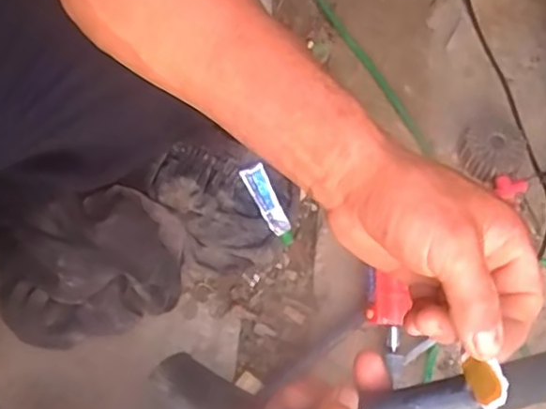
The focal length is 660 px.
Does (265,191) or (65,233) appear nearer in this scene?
(65,233)

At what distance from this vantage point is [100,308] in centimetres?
68.3

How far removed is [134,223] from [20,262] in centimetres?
12.4

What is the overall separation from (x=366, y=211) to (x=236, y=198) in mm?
439

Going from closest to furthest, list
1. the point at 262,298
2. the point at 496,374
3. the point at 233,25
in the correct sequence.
the point at 496,374 < the point at 233,25 < the point at 262,298

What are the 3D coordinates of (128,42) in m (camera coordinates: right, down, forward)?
(-0.086, -0.096, 0.387)

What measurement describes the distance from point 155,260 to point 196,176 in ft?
0.366

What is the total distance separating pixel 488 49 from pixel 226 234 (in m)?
0.422

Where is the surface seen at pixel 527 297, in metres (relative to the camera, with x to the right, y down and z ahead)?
(0.134, 0.049, 0.346)

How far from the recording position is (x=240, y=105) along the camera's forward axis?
1.227 ft

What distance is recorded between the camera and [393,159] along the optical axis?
0.338m

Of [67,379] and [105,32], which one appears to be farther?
[67,379]

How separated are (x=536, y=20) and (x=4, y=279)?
74.0 cm

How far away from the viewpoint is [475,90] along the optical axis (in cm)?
83.9

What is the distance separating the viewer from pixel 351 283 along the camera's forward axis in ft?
2.452

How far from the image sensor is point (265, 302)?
762mm

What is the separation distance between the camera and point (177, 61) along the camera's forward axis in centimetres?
38.1

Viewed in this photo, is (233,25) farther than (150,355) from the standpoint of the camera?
No

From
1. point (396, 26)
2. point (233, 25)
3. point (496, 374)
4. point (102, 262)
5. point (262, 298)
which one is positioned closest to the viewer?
point (496, 374)

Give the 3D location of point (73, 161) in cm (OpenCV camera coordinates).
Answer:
(-15.3, -3.3, 50.2)

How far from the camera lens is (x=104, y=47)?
0.405 meters

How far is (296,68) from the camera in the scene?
367mm
